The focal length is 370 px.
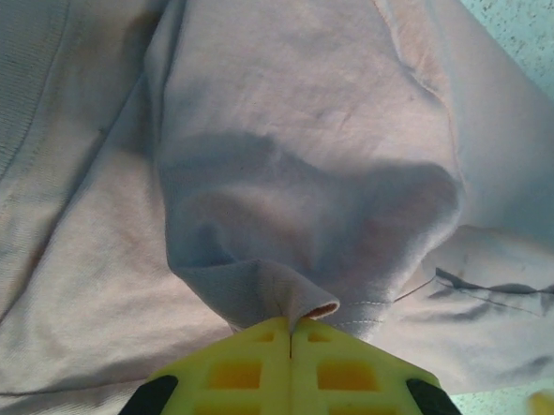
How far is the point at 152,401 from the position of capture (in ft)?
0.189

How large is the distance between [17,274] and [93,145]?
0.173 ft

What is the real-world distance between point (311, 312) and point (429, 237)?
0.422ft

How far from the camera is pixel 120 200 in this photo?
13.9 cm

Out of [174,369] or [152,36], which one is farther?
[152,36]

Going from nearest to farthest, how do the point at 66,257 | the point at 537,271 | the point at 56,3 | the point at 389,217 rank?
the point at 56,3 → the point at 66,257 → the point at 389,217 → the point at 537,271

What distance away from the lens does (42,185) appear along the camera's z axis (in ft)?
0.417

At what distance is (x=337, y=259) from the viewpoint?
0.195 metres

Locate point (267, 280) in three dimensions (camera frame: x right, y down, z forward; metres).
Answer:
(-0.003, 0.022, 0.112)

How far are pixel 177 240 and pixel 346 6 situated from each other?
119 mm

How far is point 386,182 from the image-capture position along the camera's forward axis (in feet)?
0.636

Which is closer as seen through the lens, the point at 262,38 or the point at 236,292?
the point at 236,292

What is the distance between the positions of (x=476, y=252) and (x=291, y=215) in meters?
0.192

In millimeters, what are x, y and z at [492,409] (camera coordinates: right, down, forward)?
(230, 216, 382)

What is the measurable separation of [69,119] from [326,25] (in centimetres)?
10.5

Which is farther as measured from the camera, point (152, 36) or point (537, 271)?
point (537, 271)

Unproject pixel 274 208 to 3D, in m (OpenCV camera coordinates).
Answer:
(-0.001, 0.000, 0.159)

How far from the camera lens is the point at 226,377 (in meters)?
0.072

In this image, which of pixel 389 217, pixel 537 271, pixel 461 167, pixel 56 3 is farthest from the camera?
pixel 537 271

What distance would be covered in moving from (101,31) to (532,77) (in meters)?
0.281

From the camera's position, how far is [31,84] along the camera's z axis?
0.117m

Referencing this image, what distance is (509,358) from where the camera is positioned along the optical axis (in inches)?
14.15

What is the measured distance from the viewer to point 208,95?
13.5 cm
